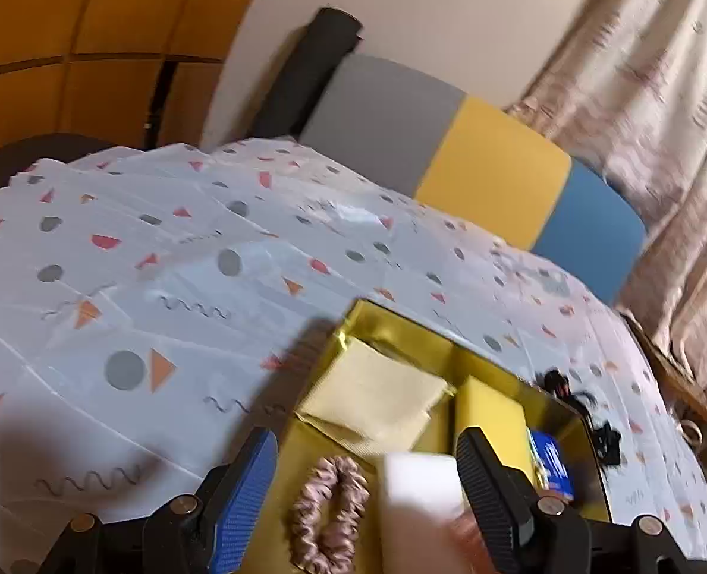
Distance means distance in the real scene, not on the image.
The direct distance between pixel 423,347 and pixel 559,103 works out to 1134 mm.
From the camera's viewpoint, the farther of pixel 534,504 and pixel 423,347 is pixel 423,347.
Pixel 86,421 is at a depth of 172 mm.
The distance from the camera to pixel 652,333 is 987 mm.
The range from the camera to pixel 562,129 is 1030 mm.
